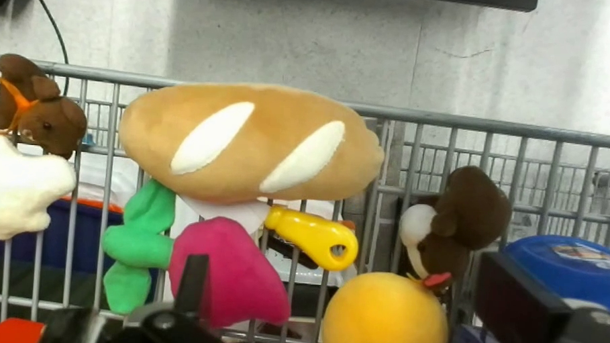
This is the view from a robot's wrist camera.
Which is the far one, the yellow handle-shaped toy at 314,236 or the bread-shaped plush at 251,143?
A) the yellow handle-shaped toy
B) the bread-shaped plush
A

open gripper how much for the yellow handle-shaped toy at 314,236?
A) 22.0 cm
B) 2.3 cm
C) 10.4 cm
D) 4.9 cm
B

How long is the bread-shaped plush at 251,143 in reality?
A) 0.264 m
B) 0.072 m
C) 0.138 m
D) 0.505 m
C

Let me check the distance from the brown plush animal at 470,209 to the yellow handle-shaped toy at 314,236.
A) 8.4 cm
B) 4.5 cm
A

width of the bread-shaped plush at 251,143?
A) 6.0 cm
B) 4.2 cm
A

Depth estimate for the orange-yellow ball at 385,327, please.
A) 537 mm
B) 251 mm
B

